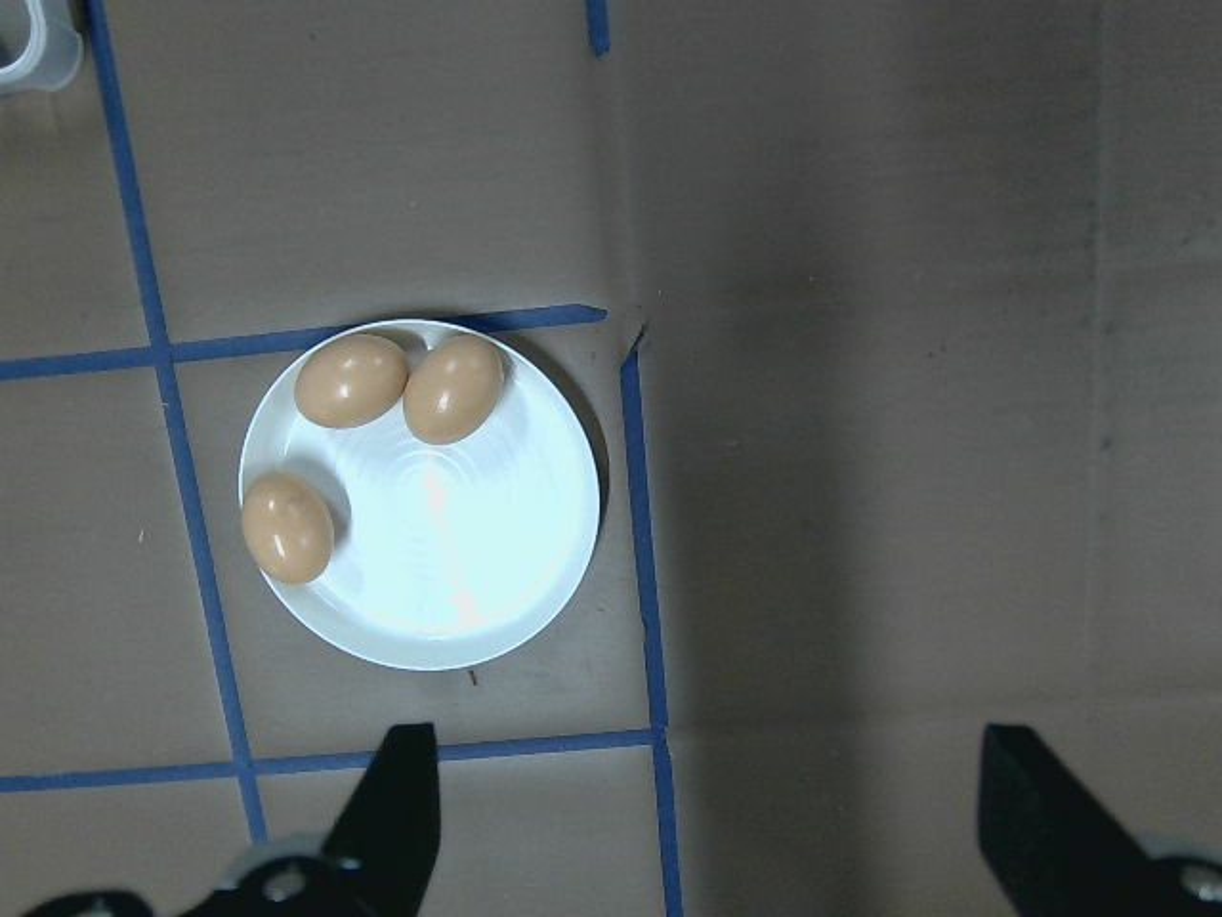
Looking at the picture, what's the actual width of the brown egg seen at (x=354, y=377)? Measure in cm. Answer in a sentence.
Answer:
From the image, the width of the brown egg seen at (x=354, y=377) is estimated at 5 centimeters.
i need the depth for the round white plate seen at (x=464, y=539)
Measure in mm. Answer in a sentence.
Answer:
In camera coordinates, the round white plate seen at (x=464, y=539) has a depth of 461 millimeters.
